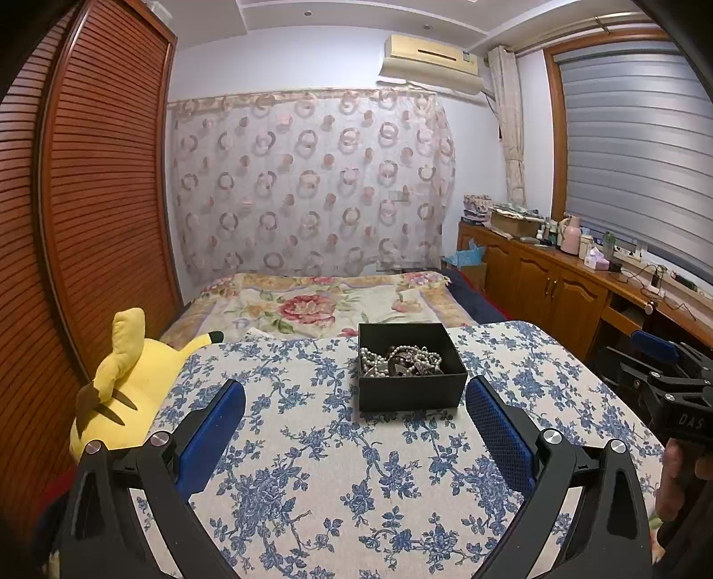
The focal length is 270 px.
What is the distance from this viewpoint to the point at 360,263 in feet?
7.48

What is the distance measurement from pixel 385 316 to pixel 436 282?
467 mm

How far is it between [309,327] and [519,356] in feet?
2.62

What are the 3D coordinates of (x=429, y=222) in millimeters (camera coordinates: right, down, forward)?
(616, -682, 2192)

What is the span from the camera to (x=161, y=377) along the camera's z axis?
1.569ft

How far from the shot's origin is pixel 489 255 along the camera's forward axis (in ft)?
6.20

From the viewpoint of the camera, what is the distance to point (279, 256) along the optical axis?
6.983 feet

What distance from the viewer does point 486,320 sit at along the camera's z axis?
1104 mm

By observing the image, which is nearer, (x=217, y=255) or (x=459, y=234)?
(x=217, y=255)

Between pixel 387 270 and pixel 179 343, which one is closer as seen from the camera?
pixel 179 343

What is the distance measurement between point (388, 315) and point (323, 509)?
3.281ft

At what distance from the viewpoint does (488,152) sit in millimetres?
2029

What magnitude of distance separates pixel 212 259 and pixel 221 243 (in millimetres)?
164

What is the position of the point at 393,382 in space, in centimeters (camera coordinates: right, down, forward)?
(4.1, 8.9, 29.7)

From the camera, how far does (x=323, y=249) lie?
7.134 feet

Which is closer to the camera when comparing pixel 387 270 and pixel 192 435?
pixel 192 435

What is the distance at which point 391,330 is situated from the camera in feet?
1.35

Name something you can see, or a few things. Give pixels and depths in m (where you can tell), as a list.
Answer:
- wooden cabinet [547,284]: 1.338 m
- grey blind [637,146]
- black open-topped box [410,366]: 0.377 m
- floral blanket [321,303]: 1.267 m
- yellow plush toy [129,382]: 0.422 m
- air conditioner [430,62]
